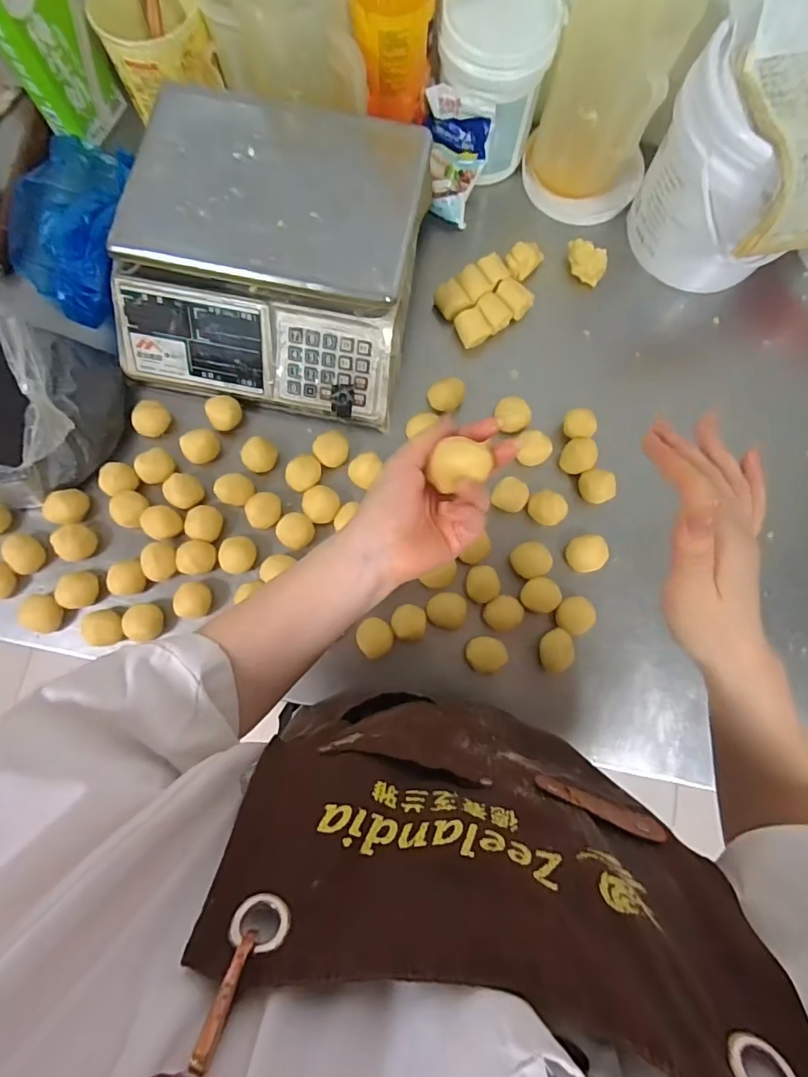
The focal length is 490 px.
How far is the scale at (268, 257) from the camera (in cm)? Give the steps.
Edges: (114, 223), (412, 281)
True span ≈ 35.8 cm
Span in the image = √((412 − 114)² + (281 − 223)²) = 304 px
Distance from the camera = focal length × true span / span in the image = 490 × 35.8 / 304 = 57.7 cm
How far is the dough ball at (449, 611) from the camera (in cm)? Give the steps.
Edges: (425, 611), (467, 611)
True span ≈ 5.0 cm
Span in the image = 467 − 425 = 42 px
Distance from the camera = focal length × true span / span in the image = 490 × 5.0 / 42 = 58.3 cm
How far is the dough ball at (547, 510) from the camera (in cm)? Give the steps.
Edges: (527, 508), (568, 508)
True span ≈ 5.0 cm
Span in the image = 568 − 527 = 41 px
Distance from the camera = focal length × true span / span in the image = 490 × 5.0 / 41 = 59.8 cm
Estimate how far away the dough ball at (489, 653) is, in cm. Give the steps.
Edges: (464, 655), (508, 655)
True span ≈ 5.1 cm
Span in the image = 508 − 464 = 44 px
Distance from the camera = focal length × true span / span in the image = 490 × 5.1 / 44 = 56.8 cm
